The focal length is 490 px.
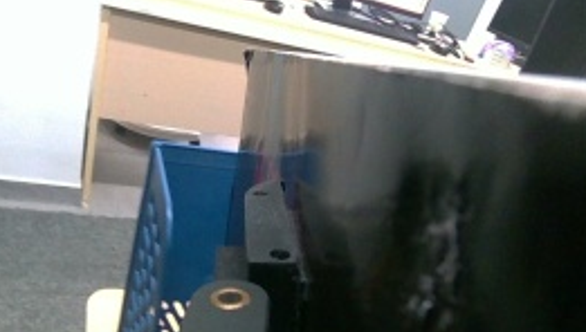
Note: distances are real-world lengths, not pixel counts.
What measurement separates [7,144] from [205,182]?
1391mm

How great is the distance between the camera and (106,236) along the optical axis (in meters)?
1.51

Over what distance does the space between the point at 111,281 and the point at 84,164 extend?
0.43m

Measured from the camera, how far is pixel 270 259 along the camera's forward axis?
0.08 meters

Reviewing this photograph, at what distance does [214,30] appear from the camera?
4.859 feet

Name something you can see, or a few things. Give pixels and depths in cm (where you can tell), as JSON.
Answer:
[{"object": "desk", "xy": [221, 19], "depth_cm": 145.7}, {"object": "blue file rack", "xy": [180, 227]}]

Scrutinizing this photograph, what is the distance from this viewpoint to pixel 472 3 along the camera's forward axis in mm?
3762

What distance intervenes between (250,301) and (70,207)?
5.507 ft

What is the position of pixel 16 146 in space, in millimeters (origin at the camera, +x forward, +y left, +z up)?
(1448, 863, 61)

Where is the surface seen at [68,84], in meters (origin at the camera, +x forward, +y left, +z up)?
(1.406, 0.669, 0.245)

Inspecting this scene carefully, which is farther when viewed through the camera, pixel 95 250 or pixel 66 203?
pixel 66 203

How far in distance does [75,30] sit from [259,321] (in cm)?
146.5

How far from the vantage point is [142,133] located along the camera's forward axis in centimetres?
211.2

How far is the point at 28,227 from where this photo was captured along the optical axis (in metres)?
1.42

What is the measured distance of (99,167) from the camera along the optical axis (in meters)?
1.83

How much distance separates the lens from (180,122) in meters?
1.62

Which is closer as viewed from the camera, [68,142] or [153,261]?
[153,261]
